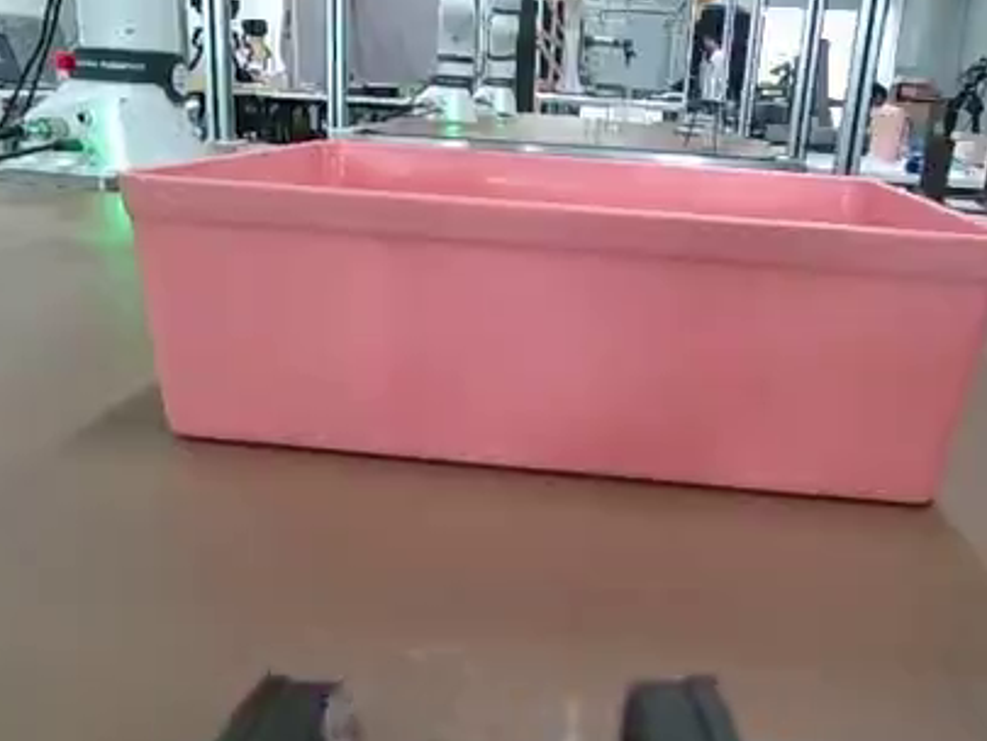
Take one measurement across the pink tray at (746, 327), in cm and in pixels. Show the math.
Physical span ≈ 30.0 cm
Opposite edges: (141, 273), (981, 349)
Apparent span = √((981 - 141)² + (349 - 273)²) = 843 px
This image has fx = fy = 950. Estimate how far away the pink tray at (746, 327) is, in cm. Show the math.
Depth = focal length · physical span / apparent span = 950 · 30.0 / 843 = 33.8 cm
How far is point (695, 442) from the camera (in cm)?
34.8
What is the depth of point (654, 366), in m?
0.337
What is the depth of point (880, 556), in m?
0.313
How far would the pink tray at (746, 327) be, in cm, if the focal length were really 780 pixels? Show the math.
Depth = focal length · physical span / apparent span = 780 · 30.0 / 843 = 27.8 cm
